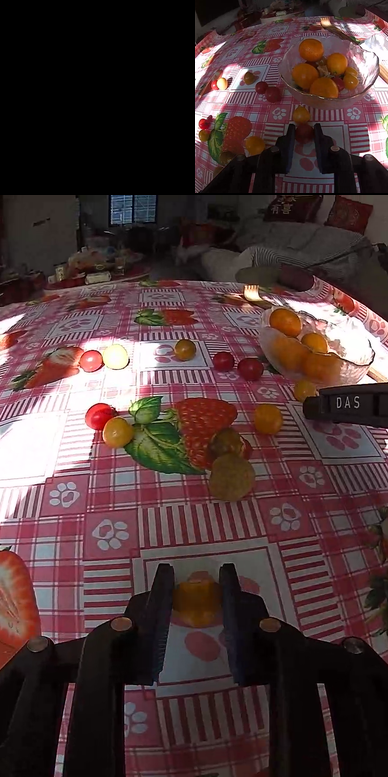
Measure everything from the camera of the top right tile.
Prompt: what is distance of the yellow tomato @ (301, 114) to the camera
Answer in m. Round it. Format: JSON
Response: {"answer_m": 0.12}

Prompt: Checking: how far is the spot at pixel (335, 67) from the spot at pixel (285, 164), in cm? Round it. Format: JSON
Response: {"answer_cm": 13}

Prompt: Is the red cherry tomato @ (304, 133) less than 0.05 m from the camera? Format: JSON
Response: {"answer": false}

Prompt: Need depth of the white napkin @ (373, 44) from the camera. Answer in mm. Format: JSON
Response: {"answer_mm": 154}

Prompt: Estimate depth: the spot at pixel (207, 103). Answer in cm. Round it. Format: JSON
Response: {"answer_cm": 19}

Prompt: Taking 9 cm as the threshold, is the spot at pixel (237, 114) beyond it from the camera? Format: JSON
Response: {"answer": true}

